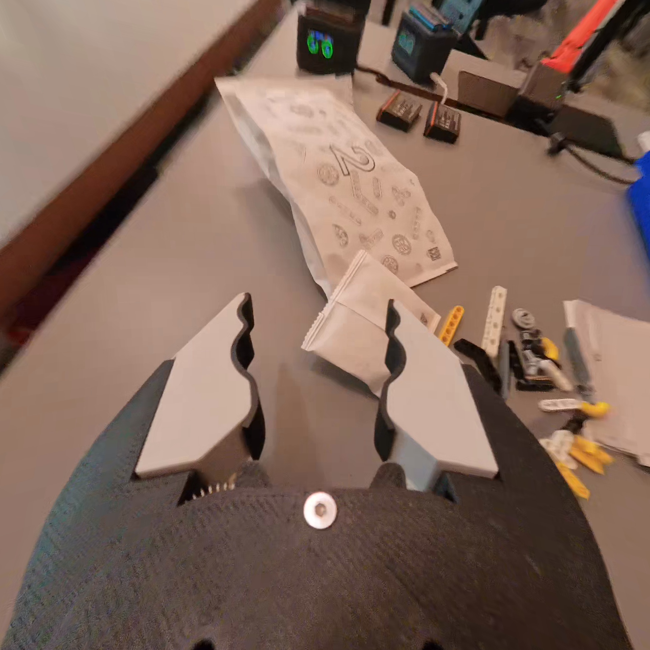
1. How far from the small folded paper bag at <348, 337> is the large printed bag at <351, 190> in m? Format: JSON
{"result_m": 0.123}
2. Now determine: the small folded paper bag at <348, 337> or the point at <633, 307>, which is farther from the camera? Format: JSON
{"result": "point at <633, 307>"}
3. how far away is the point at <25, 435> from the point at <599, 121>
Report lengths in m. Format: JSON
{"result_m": 0.746}
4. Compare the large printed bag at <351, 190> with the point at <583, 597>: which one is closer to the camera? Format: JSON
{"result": "point at <583, 597>"}
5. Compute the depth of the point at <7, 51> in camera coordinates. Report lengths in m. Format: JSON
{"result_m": 0.235}
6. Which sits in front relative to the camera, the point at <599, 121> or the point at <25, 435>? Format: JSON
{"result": "point at <25, 435>"}
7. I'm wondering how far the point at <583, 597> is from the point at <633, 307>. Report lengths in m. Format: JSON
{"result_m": 0.348}
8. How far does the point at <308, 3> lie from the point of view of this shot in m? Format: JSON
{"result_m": 0.304}
